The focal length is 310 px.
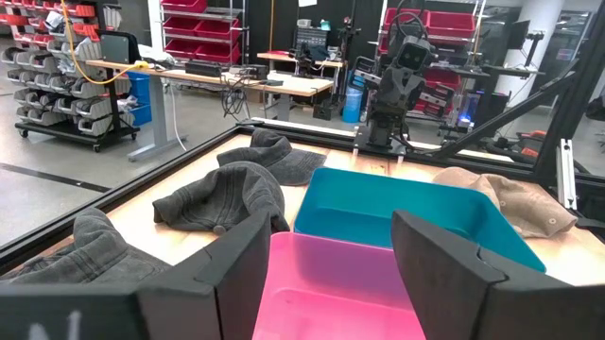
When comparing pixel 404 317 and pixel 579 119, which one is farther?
pixel 579 119

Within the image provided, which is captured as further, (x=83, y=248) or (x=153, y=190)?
(x=153, y=190)

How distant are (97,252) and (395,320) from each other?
0.298 m

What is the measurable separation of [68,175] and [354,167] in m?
2.593

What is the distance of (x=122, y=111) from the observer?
3108 mm

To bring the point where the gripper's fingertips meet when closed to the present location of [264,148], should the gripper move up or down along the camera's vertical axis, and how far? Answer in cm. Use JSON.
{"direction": "up", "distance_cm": 6.6}

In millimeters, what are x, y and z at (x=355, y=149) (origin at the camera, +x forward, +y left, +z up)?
(755, -125, 57)

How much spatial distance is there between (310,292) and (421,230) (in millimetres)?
272

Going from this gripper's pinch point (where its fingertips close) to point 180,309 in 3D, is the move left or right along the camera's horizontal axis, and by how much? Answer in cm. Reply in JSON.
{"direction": "left", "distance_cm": 2.9}

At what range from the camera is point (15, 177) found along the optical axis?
7.490 ft

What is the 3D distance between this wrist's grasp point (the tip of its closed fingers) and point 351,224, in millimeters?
383

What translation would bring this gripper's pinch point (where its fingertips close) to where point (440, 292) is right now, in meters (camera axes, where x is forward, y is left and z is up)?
(-0.035, -0.023, -0.010)

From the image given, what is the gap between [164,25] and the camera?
4.656 m

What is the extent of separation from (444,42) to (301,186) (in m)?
3.856

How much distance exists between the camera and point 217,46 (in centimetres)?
457.0

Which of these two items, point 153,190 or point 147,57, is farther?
point 147,57

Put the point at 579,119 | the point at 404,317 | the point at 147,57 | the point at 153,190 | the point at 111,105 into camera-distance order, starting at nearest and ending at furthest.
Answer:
the point at 404,317 → the point at 153,190 → the point at 579,119 → the point at 147,57 → the point at 111,105

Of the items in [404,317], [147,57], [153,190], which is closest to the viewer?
[404,317]

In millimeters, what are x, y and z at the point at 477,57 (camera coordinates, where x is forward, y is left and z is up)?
(3551, -2023, 1355)

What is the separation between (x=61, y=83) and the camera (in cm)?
268.0

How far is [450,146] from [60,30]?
10.230 ft

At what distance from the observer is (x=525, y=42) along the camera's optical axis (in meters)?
3.524

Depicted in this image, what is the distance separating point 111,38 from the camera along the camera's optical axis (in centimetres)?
243.7

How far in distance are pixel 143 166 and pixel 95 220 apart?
2590 millimetres

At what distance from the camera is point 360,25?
13.367ft

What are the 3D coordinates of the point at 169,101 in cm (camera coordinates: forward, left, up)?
(320.6, 142.4, 75.0)

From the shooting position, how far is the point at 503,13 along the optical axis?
11.579 ft
